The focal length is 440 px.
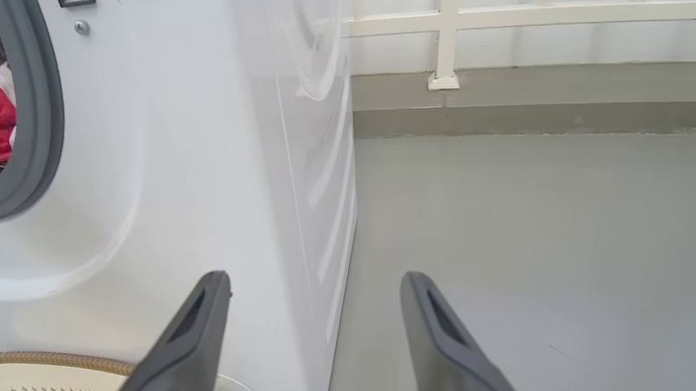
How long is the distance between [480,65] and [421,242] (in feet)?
1.945

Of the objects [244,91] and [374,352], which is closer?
[244,91]

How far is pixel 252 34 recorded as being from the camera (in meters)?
0.220

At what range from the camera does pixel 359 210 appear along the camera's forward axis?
0.780 meters

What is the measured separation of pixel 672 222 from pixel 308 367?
2.058 feet

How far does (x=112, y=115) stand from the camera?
0.255 meters

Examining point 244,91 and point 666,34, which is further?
point 666,34

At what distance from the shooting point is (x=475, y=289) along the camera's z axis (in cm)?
61.0

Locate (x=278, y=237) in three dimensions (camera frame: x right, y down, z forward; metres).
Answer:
(-0.047, 0.028, 0.278)

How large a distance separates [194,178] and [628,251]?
2.096 feet

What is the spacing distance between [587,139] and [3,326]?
3.297 ft

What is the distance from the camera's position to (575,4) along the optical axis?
94.1cm

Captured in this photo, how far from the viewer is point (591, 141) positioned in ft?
2.986

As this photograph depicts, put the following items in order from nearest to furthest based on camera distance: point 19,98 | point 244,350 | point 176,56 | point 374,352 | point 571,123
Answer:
point 176,56 → point 19,98 → point 244,350 → point 374,352 → point 571,123

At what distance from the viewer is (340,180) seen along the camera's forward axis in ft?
1.707

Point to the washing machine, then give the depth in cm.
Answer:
(195, 118), 23.2 cm

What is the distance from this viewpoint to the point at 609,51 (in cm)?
106.7

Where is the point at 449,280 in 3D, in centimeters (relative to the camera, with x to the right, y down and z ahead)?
(14.0, 12.1, 62.9)
